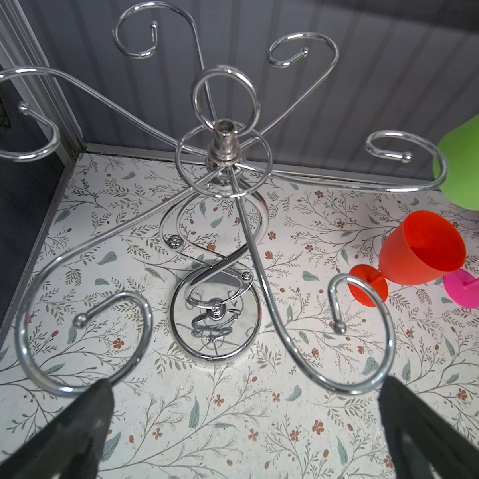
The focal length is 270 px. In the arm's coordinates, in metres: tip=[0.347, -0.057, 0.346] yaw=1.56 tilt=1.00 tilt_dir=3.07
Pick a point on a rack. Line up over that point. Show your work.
Rack: pixel (217, 305)
Going straight down, the gripper lands at: (218, 406)
Error right in the image ~ -0.008 m
Error up in the image ~ 0.133 m
Image right, in the arm's axes = (cos(yaw), sin(yaw)) = (cos(1.56), sin(1.56)) = (0.011, 1.000)
Image up, in the arm's axes = (-sin(yaw), cos(yaw)) = (-1.000, 0.011)
Move = error right * image right + error up * image up = -0.008 * (0.011, 1.000) + 0.133 * (-1.000, 0.011) = (-0.133, -0.007) m
Target = tip + move = (0.347, -0.057) + (-0.133, -0.007) = (0.214, -0.064) m
Length of the move = sqrt((-0.133)**2 + (-0.007)**2) = 0.133 m
Lined up to begin with (within 0.02 m)? 0.133 >= 0.02, so no
